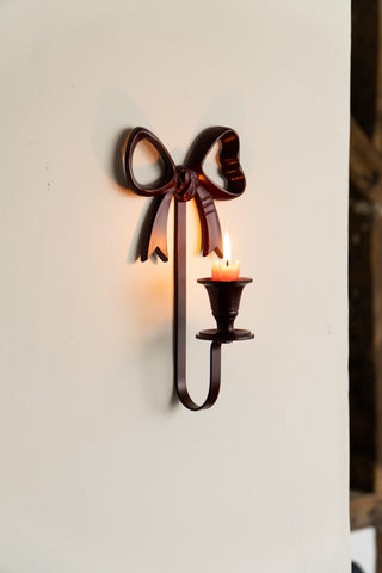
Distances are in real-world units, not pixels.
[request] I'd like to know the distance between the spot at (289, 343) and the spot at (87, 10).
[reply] 407 mm
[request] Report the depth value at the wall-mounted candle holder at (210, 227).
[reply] 987 mm
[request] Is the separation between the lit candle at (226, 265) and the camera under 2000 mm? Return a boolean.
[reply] True
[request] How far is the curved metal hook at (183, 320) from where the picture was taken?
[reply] 976 mm
